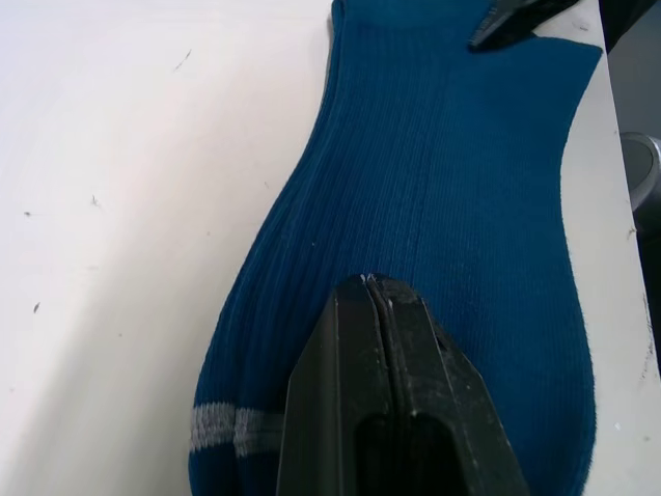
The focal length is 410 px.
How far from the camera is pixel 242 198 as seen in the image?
11.7 centimetres

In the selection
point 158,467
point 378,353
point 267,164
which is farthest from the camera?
point 267,164

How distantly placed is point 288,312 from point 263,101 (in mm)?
81

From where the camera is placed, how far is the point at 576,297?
103 mm

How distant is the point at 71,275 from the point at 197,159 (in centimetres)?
4.9

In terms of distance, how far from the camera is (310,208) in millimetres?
107

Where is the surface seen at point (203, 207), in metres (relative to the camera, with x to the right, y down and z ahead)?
(-0.036, -0.012, 0.118)

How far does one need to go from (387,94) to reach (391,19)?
0.106 feet

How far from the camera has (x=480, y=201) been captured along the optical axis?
119mm

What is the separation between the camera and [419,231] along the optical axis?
0.354 feet

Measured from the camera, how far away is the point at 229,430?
7.5 centimetres

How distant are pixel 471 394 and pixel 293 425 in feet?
0.088

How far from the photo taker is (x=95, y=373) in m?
0.096

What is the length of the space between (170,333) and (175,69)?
100 millimetres

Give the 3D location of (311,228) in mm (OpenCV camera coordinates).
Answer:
(-5, -5, 102)

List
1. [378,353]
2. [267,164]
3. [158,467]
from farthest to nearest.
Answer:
[267,164]
[158,467]
[378,353]

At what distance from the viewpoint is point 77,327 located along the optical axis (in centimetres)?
10.1

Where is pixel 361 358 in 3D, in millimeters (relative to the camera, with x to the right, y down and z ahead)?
(5, 17, 63)

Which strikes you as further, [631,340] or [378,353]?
[631,340]

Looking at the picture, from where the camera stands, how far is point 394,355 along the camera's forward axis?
64 mm

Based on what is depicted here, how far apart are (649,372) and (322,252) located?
0.084m

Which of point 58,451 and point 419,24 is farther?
point 419,24

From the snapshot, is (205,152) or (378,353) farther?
(205,152)
